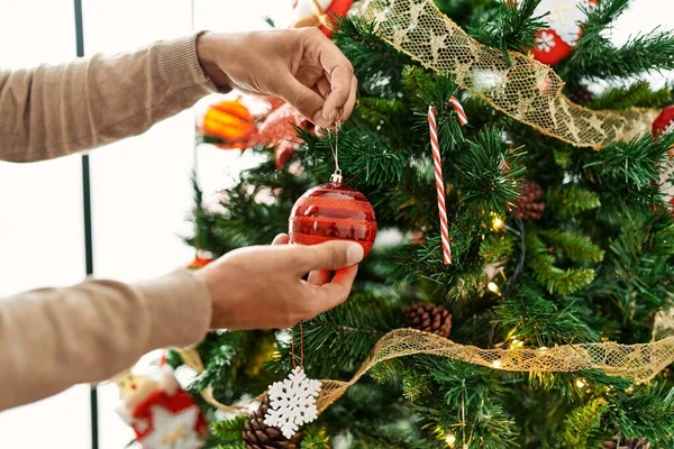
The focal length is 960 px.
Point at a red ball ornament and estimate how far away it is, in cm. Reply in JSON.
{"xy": [333, 217], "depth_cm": 84.7}
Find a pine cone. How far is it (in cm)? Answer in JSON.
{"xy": [429, 318], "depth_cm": 100.8}
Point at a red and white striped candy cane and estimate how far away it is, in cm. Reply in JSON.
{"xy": [439, 173], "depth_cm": 93.1}
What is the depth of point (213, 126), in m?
1.142
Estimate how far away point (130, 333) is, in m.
0.731
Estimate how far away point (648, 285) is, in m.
1.045
